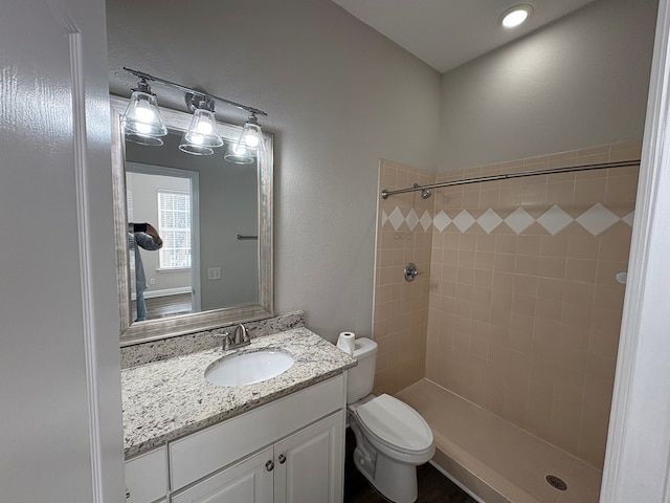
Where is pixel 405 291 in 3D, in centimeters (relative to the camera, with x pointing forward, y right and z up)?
(198, 54, -31)

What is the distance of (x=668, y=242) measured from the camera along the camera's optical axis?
34 cm

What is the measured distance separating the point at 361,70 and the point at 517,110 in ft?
3.49

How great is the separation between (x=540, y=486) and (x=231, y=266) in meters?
2.01

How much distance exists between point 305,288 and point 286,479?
81 cm

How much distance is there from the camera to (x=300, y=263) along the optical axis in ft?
4.66

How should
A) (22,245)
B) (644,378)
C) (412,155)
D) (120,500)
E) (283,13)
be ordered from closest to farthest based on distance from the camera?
(22,245)
(644,378)
(120,500)
(283,13)
(412,155)

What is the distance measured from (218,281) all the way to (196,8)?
44.3 inches

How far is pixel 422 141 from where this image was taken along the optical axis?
6.51 feet

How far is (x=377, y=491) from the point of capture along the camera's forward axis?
1.42m

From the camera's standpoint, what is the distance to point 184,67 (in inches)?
40.5

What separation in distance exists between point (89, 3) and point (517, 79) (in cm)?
215

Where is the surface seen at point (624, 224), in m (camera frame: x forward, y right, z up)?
(1.36, 1.53, 0.14)

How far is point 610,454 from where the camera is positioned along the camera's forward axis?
39cm

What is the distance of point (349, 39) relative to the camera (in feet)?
4.92

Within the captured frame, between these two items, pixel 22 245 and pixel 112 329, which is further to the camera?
pixel 112 329

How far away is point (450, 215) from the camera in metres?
2.06

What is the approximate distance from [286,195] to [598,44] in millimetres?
1878

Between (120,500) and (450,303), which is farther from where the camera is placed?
(450,303)

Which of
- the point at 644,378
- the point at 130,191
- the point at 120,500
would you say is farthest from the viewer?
the point at 130,191

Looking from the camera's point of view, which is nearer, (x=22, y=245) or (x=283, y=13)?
(x=22, y=245)

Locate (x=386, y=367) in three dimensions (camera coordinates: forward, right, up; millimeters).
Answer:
(1922, 387, -863)

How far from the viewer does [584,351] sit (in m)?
1.49
